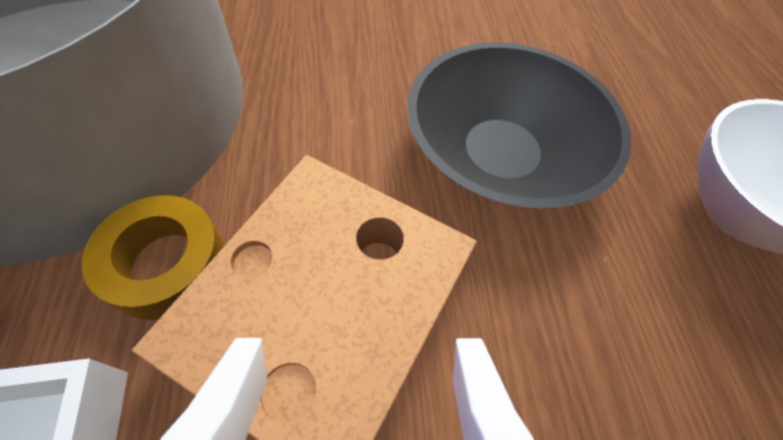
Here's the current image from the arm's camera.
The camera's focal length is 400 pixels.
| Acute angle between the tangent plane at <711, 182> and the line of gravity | 21 deg |
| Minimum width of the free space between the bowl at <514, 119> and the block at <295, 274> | 2 centimetres |
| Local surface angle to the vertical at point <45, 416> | 90 deg |
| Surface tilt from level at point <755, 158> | 52 deg |
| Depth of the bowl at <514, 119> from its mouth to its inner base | 3 centimetres |
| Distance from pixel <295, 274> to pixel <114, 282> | 8 centimetres |
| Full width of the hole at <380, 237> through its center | 2 centimetres |
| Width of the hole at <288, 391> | 2 centimetres |
